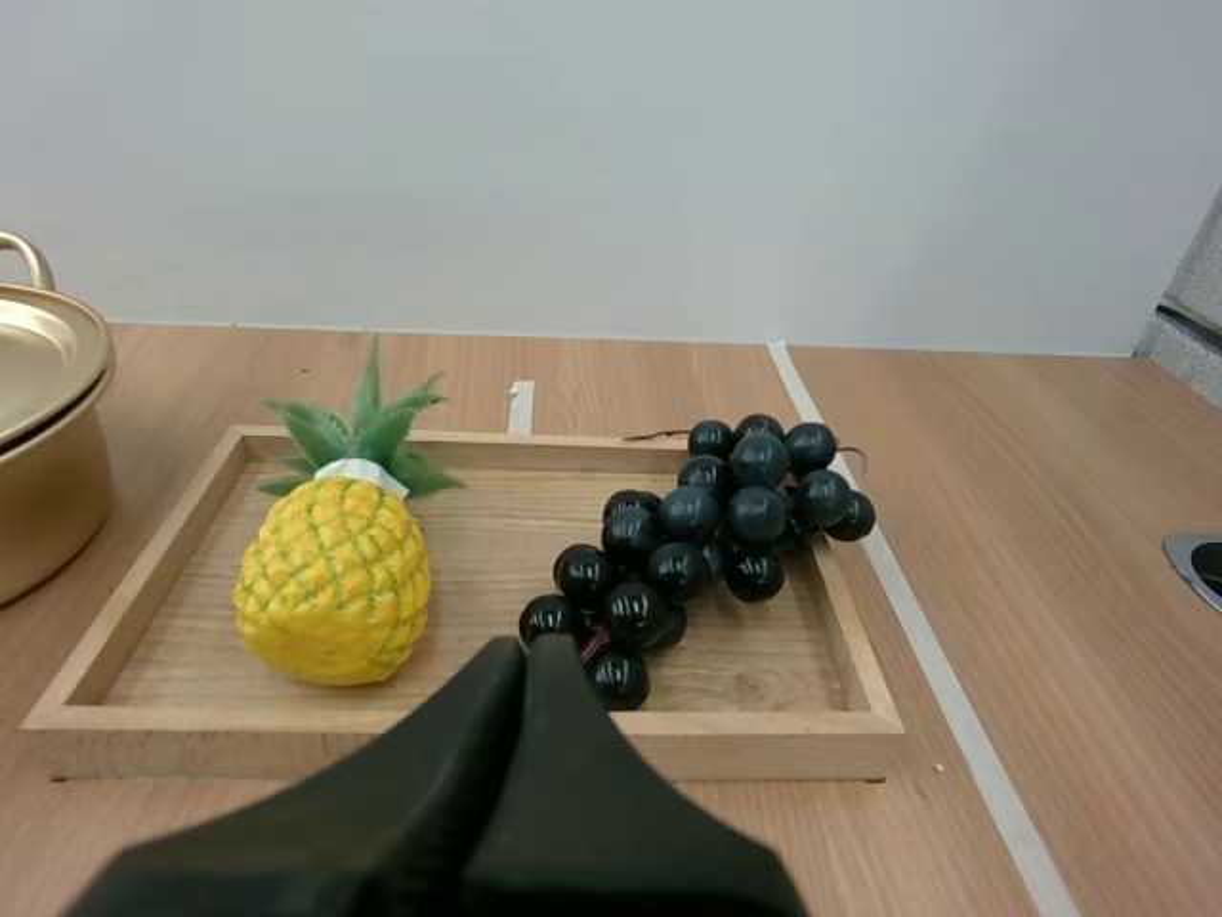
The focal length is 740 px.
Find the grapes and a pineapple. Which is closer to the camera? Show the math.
Grapes: pixel (697, 526), depth ≈ 25.3 cm
Pineapple: pixel (338, 575), depth ≈ 21.4 cm
Depths: 21.4 < 25.3
Closer: pineapple
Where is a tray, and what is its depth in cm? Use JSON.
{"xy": [363, 723], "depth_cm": 21.9}
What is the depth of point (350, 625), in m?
0.21
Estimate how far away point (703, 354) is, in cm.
47.1
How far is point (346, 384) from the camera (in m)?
0.42
